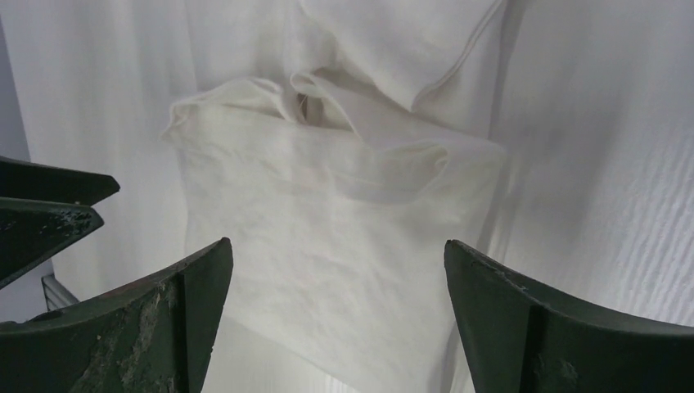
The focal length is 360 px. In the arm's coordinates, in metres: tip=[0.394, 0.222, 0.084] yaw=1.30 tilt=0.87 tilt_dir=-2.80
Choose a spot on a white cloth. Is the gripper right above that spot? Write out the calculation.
White cloth: at (338, 202)
Spot straight below the gripper: (393, 221)
Gap right in the picture ≈ -0.034 m
Gap up in the picture ≈ 0.007 m
Picture right, in the arm's axes = (cos(yaw), sin(yaw)) = (cos(1.30), sin(1.30)) = (0.267, 0.964)
Picture up, in the arm's axes = (-sin(yaw), cos(yaw)) = (-0.964, 0.267)
Move = gap right × picture right + gap up × picture up = -0.034 × (0.267, 0.964) + 0.007 × (-0.964, 0.267) = (-0.016, -0.031) m
Goal = tip + move = (0.394, 0.222) + (-0.016, -0.031) = (0.378, 0.191) m
Distance to move = √((-0.016)² + (-0.031)²) = 0.035 m
Lined up (within 0.02 m)? 0.035 ≥ 0.02, so no
